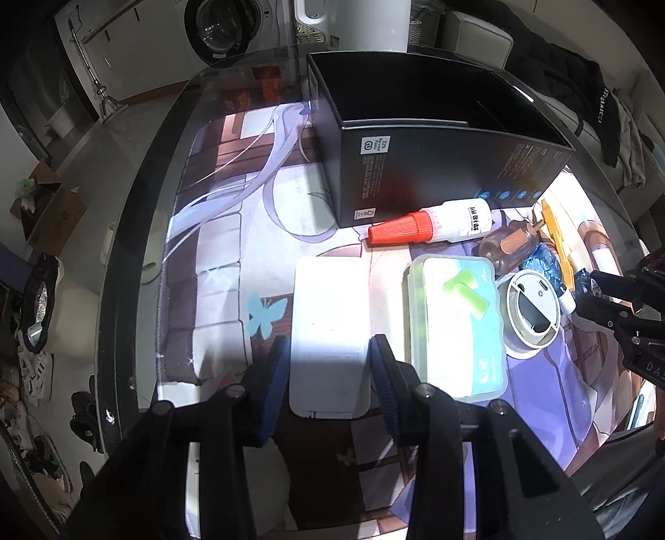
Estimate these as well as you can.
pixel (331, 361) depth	12.1 cm
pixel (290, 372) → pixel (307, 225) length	9.0 cm
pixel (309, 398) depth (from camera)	11.5 cm
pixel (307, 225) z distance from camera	16.0 cm
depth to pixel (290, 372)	11.9 cm
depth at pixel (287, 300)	14.1 cm
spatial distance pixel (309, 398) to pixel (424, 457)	7.3 cm
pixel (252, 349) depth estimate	13.0 cm
